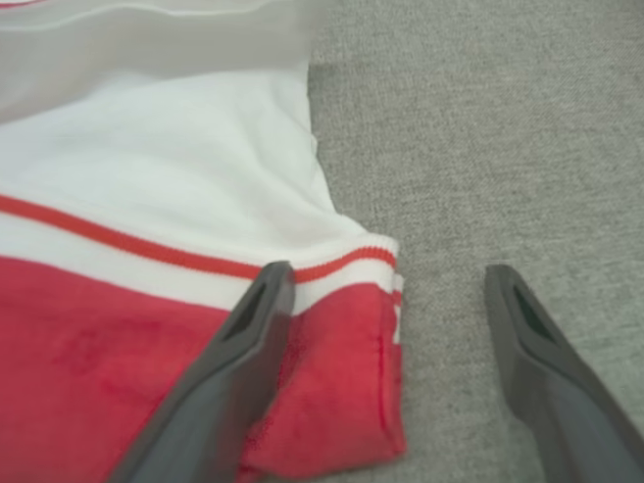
What distance separates the surface at [621, 165] from the camera?
11.8 cm

What distance separates the surface at [499, 481] from the camera?
8.0 cm

What distance separates the surface at [253, 109] from the camera?
13.9 cm

What distance separates the surface at [398, 89] from the camera?
15.0 cm

What distance separates the surface at [378, 76] from the camera?
15.5 cm

What distance separates the surface at [237, 358] from the camera?
8.1 cm

Give me the depth of the surface at [65, 99].
14.3 cm

What's the distance between the surface at [237, 358] and the surface at [253, 109]?
8.1 cm

